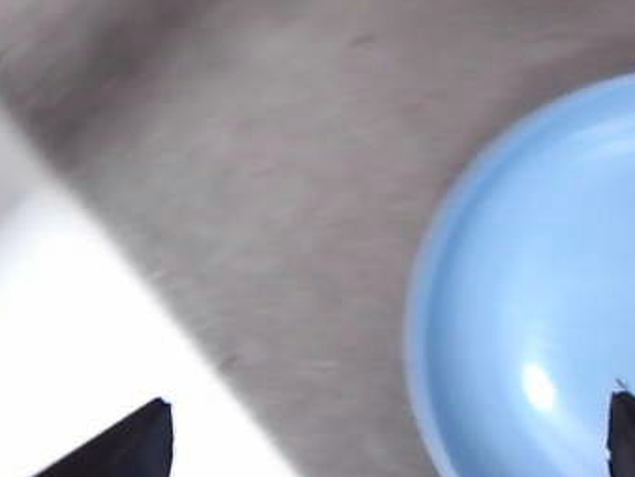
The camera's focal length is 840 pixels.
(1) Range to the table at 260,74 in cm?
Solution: 41.0
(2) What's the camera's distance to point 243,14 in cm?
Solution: 41.9
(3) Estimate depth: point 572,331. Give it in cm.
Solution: 32.6
